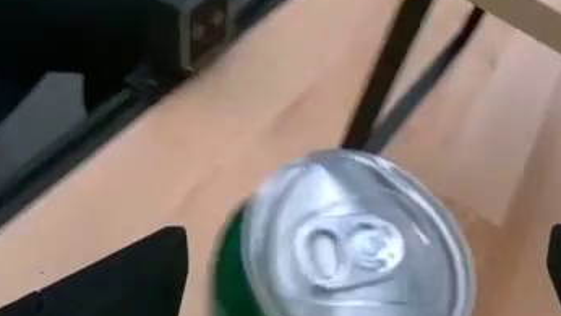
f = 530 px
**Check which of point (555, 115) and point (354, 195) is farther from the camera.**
The more distant is point (555, 115).

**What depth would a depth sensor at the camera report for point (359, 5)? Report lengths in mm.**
Maybe 383 mm.

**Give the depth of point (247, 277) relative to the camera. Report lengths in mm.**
Depth: 115 mm.

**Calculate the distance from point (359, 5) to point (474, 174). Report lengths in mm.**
About 157 mm.

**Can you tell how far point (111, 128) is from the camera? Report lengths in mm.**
It's 279 mm away.

